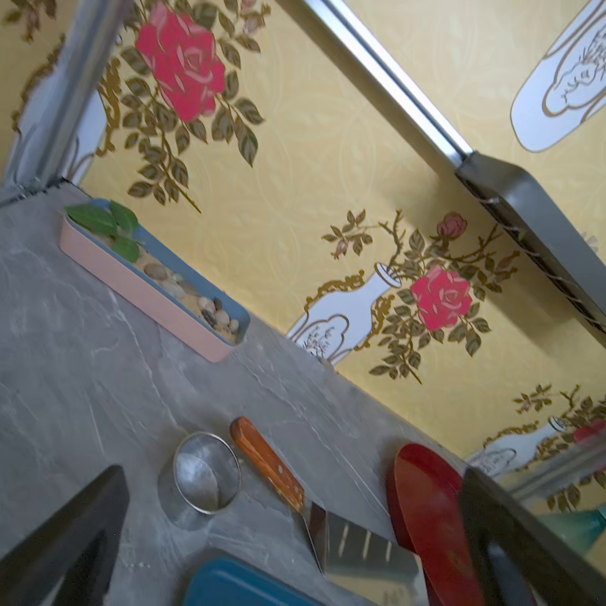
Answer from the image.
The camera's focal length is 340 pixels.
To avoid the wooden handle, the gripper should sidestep right.
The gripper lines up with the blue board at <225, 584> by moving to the left.
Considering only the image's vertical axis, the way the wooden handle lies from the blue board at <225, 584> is up.
